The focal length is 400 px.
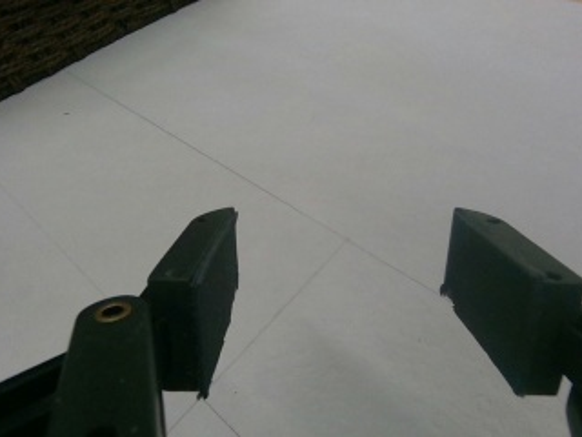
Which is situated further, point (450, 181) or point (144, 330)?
point (450, 181)

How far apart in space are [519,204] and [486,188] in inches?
0.69

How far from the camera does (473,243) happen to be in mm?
88

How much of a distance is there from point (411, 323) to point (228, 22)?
30.4cm

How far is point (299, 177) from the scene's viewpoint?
221 mm

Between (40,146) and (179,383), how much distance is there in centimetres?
24.9

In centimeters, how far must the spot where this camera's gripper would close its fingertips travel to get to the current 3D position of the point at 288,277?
7.3

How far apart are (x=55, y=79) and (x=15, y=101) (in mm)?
33

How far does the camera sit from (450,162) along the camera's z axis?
8.42 inches

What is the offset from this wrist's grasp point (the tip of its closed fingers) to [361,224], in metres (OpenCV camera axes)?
(0.021, -0.003, 0.083)

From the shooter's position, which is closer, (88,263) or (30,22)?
(88,263)

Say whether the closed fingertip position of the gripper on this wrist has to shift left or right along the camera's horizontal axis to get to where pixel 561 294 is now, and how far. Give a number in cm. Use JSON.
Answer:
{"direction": "right", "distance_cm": 3.4}

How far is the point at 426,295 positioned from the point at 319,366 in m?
0.06

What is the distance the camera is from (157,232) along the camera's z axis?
0.680 feet

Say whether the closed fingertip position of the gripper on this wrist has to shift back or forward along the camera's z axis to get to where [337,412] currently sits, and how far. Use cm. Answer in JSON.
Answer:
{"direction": "forward", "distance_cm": 3.0}

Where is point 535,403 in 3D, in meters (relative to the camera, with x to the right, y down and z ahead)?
(0.086, 0.065, 0.135)

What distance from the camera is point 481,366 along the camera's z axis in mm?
146

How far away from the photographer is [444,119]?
237 millimetres

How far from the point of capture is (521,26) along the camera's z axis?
0.29 meters

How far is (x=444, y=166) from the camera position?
0.21 meters

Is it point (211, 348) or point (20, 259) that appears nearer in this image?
point (211, 348)

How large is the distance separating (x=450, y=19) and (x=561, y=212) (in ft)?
0.67

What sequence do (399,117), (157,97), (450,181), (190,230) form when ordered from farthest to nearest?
(157,97) > (399,117) > (450,181) > (190,230)

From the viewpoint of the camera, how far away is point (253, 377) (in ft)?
0.51

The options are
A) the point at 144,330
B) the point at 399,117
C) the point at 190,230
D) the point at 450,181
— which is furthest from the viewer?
the point at 399,117

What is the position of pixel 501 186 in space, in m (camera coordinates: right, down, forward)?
(0.109, -0.016, 0.199)

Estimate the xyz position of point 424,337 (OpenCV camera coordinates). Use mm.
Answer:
(54, 48, 156)
